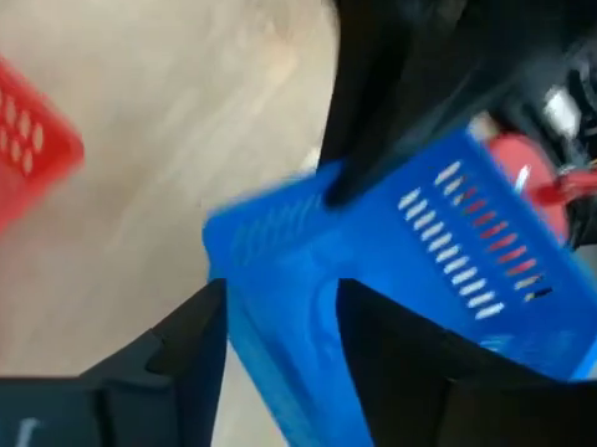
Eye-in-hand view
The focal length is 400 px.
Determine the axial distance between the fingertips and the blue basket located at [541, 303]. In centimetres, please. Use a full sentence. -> Moving straight along its axis, the tool tip reaches the level of the blue basket after 6.7 centimeters.
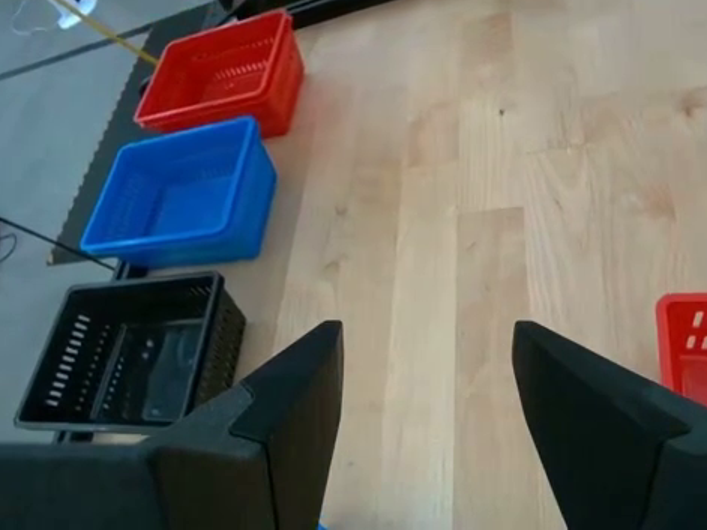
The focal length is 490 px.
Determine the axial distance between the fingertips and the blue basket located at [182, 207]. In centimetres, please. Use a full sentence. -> Moving straight along its axis, the tool tip reaches the level of the blue basket located at [182, 207] after 36.0 centimeters.
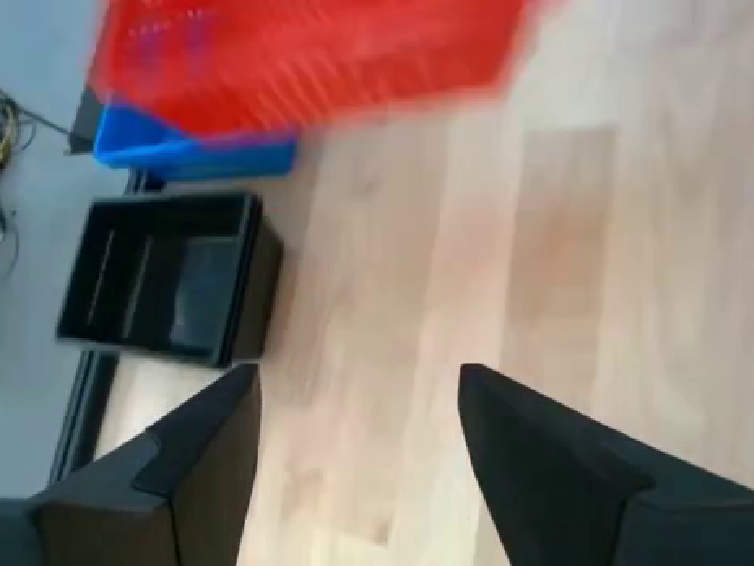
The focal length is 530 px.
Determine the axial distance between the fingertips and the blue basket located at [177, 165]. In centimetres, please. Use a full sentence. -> Moving straight along its axis, the tool tip reaches the level of the blue basket located at [177, 165] after 30.1 centimeters.
